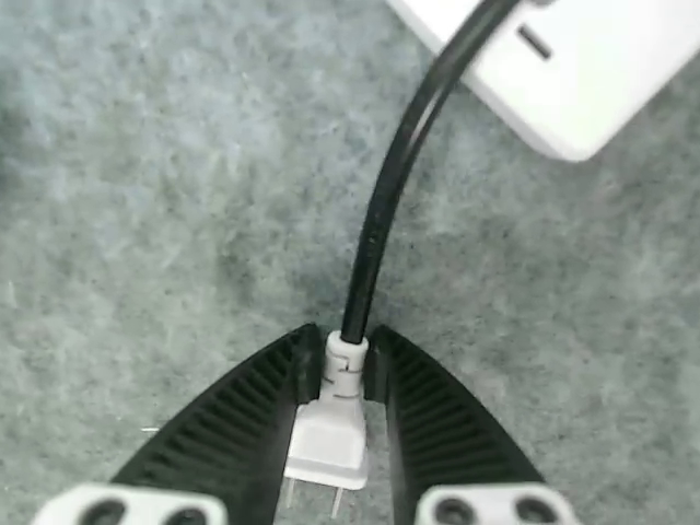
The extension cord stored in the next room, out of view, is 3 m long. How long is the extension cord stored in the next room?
The extension cord in the next room is 3 m long.
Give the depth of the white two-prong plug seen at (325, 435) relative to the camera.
~12.3 centimeters
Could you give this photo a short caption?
Gripper holding a white two-prong plug
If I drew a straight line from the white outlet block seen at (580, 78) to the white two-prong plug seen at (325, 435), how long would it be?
~9.5 centimeters
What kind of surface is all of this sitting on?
A mottled grey-green surface
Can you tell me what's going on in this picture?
A gripper with black ribbed fingers holds a white two-prong plug on a black cord, with part of a white block at the upper right.
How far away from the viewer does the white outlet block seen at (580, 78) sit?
~7.9 centimeters
